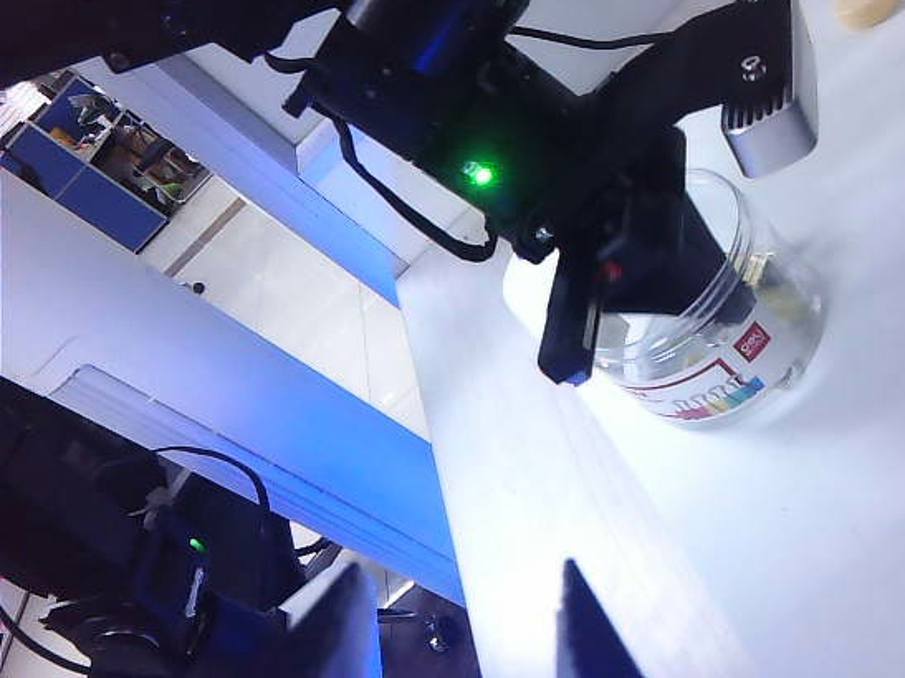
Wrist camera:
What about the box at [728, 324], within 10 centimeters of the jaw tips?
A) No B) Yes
A
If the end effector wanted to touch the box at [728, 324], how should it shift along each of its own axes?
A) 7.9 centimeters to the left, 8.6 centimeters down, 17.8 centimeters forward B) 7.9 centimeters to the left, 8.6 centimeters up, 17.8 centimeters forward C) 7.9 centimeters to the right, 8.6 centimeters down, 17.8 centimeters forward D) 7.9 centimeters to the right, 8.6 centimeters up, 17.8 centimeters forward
C
